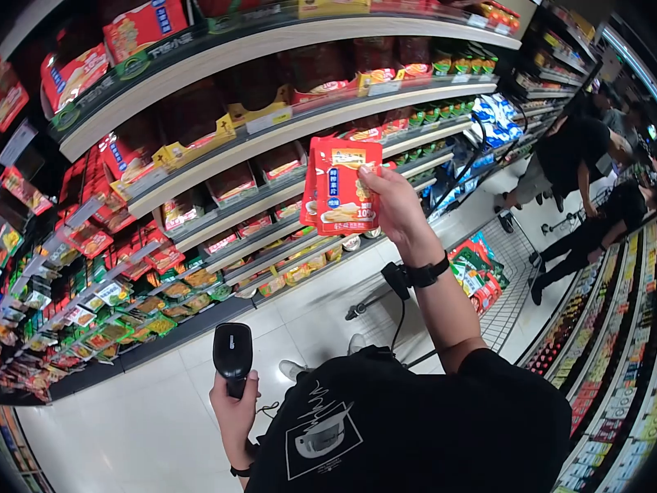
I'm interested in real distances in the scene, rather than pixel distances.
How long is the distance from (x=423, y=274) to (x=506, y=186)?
251.6cm

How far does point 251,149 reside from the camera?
18.37 inches

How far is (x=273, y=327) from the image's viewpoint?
4.908 ft

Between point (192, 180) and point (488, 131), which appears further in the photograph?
point (488, 131)

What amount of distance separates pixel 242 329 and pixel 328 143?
33.6cm

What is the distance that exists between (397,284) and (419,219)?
0.122m

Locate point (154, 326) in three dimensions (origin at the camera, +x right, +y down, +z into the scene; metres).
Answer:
(-0.910, 0.417, 1.037)

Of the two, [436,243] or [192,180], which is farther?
[192,180]

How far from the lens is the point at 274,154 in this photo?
625 mm

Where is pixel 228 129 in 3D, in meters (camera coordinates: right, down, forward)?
(-0.189, -0.221, 0.414)

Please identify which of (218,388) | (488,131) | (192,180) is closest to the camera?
(218,388)

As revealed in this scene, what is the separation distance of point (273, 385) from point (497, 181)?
271.4 centimetres

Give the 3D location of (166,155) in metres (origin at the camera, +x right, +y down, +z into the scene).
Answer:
(-0.299, -0.169, 0.375)

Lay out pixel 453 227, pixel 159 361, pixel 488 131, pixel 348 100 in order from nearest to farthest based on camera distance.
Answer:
1. pixel 348 100
2. pixel 488 131
3. pixel 159 361
4. pixel 453 227

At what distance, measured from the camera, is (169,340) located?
4.538 feet

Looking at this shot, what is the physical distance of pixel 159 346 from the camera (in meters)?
1.304

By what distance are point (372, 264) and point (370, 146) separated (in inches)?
49.86

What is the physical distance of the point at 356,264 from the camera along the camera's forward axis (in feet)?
5.301

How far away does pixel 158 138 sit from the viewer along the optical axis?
0.371 m

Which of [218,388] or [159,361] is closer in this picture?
[218,388]

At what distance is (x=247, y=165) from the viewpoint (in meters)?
0.616

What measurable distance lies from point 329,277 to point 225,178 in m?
1.097

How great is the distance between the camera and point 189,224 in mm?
589
